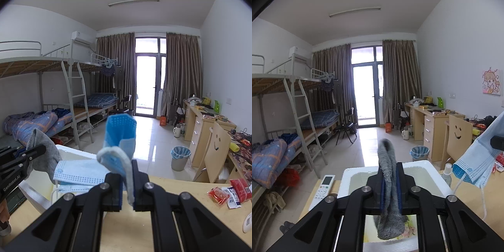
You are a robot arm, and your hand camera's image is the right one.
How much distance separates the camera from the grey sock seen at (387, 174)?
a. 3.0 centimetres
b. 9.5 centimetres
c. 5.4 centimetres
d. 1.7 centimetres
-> b
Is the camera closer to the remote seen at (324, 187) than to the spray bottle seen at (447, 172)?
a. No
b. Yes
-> a
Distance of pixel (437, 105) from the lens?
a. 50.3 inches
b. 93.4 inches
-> b
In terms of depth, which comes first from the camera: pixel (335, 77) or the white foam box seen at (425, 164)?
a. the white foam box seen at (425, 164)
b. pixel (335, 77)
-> a
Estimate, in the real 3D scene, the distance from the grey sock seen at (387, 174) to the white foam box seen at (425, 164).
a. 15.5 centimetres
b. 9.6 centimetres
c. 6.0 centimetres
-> a
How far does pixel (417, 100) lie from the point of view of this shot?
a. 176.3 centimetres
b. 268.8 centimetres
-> b
